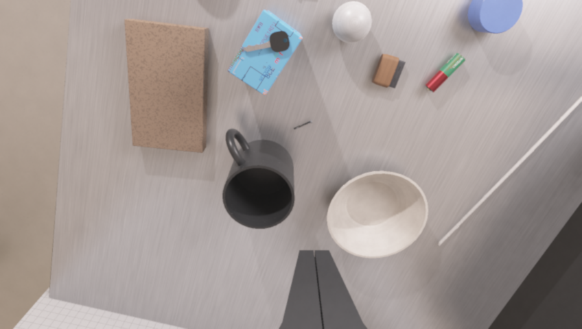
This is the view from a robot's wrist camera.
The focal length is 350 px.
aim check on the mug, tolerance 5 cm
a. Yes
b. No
b.
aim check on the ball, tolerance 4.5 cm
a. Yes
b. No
b.
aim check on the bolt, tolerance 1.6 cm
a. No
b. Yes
a.
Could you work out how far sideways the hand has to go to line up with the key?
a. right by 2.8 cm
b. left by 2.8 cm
b.
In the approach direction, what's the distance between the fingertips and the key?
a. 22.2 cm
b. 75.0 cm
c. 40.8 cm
a.
